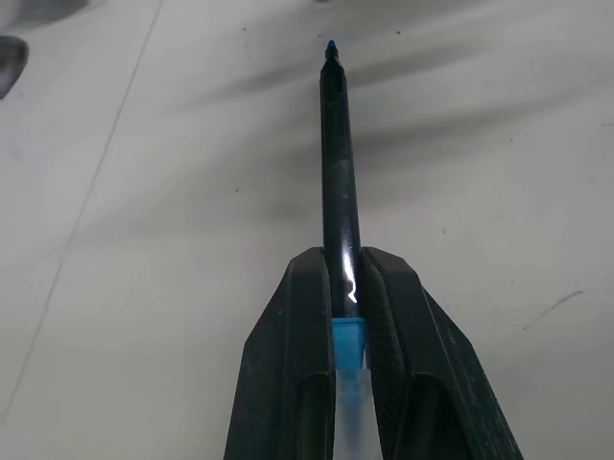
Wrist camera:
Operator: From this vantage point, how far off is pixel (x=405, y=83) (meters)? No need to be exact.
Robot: 0.17 meters
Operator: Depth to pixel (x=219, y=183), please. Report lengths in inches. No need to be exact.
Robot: 8 inches
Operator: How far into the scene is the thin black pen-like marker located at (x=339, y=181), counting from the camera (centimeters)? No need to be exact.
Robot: 11 centimeters
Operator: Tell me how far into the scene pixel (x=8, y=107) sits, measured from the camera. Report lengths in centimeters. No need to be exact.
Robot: 37 centimeters
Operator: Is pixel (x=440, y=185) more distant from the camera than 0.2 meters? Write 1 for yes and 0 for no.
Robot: 0
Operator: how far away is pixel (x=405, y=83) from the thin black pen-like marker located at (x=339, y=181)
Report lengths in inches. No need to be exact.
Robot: 4 inches
